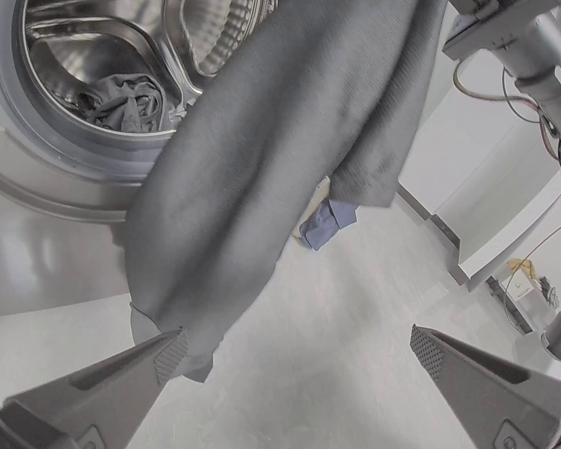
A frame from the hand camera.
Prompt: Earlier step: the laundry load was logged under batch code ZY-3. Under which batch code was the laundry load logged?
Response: The laundry load was logged under batch code ZY-3.

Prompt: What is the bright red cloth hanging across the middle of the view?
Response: The hanging cloth is grey, not red.

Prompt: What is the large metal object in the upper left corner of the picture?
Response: It is the open drum of a washing machine.

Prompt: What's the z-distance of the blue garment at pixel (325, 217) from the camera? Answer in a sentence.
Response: The photo places the blue garment at pixel (325, 217) at a depth of 27.3 inches.

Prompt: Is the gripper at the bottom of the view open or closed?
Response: It is open.

